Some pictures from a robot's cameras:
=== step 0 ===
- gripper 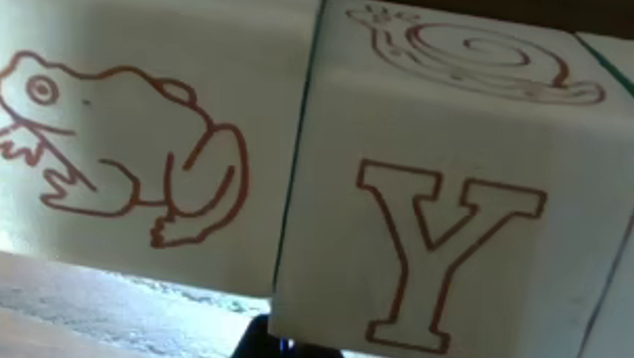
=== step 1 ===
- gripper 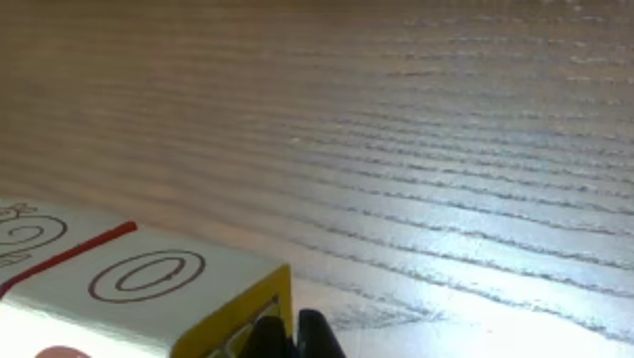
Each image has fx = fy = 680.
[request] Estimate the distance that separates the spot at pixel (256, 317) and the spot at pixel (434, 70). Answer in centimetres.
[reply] 12.4cm
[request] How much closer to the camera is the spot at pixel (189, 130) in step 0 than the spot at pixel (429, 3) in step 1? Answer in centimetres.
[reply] 14.1cm
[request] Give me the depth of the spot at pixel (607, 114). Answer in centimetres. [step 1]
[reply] 18.8cm
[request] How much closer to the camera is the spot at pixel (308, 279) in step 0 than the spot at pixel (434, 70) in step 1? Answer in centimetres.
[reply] 14.0cm
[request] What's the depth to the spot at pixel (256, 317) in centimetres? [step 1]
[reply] 10.3cm
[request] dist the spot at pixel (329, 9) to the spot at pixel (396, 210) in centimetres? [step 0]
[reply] 2.6cm
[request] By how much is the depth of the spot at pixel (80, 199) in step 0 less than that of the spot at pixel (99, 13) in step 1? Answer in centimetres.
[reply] 19.5cm
